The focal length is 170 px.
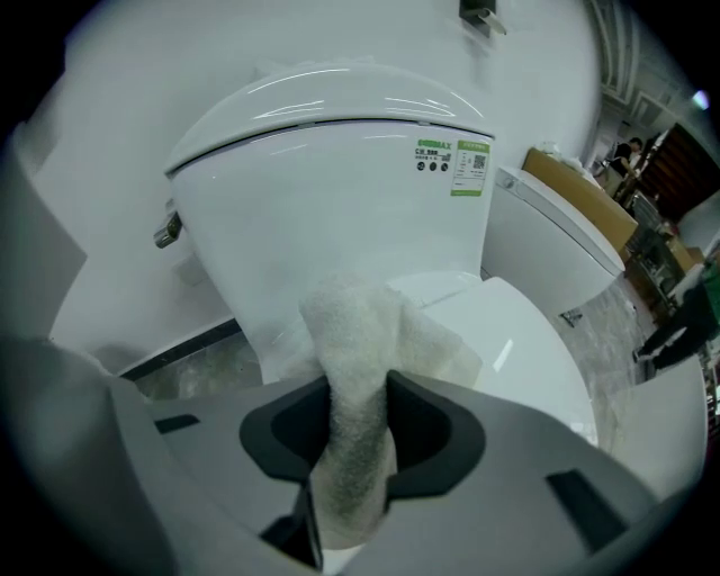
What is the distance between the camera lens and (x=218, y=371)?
522mm

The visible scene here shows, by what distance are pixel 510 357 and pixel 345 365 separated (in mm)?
170

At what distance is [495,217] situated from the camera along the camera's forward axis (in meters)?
0.645

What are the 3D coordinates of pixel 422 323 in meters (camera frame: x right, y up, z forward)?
(0.042, -0.025, 0.117)

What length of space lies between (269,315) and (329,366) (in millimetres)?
131

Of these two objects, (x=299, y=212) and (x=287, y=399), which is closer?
(x=287, y=399)

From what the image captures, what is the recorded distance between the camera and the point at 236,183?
0.106m

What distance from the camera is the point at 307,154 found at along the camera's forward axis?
11.8 centimetres

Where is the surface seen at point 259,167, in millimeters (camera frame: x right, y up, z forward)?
(-84, 98, 107)

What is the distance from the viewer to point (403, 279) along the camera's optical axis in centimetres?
26.5

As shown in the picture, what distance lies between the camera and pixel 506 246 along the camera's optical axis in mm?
649

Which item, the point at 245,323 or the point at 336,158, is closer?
the point at 336,158

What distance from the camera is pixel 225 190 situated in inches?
4.11

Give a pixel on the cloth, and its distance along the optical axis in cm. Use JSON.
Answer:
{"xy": [360, 339], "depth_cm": 9.9}

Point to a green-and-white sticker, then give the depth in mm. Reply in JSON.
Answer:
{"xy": [470, 170], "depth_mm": 167}

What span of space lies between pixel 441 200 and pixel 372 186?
3.85 inches

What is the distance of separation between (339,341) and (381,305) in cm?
3.6

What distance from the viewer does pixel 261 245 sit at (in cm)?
14.7

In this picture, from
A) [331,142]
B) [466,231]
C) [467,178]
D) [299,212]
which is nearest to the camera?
[331,142]
